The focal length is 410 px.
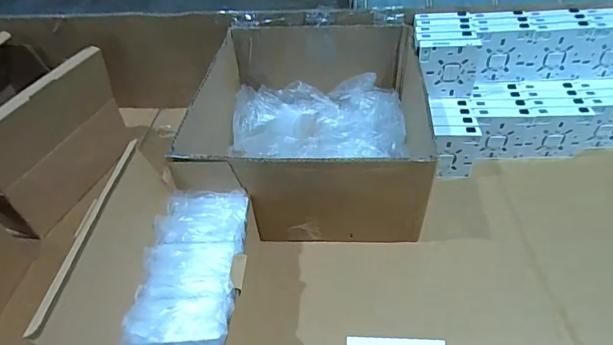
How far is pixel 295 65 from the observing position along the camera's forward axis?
719mm

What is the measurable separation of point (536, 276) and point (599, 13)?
0.420 metres

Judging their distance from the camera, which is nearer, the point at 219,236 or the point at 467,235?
the point at 219,236

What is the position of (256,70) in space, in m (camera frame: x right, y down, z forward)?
(-0.089, -0.183, 0.733)

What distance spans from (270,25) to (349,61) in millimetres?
148

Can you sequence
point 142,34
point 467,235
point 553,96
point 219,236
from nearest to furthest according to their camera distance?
point 219,236
point 467,235
point 553,96
point 142,34

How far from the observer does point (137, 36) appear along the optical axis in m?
0.730

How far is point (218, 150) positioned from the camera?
64.0 centimetres

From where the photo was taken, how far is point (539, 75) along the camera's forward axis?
64.2cm

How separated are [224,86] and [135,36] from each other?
215mm

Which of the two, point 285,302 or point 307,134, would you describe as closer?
point 285,302

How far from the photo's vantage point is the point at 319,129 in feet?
2.301

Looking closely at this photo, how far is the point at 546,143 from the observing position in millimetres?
633

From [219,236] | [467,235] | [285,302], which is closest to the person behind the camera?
[219,236]

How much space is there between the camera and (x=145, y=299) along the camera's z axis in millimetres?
395

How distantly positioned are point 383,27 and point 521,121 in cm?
26.0

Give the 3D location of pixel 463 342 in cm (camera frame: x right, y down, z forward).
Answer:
(17.4, 18.8, 44.7)

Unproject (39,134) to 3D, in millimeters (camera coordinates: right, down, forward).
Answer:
(-349, -50, 539)

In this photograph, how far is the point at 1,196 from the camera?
1.691 feet

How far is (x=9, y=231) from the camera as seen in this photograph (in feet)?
1.742

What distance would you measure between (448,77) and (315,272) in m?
0.347

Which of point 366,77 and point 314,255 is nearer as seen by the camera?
point 314,255

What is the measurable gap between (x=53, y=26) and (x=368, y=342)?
72.0 cm
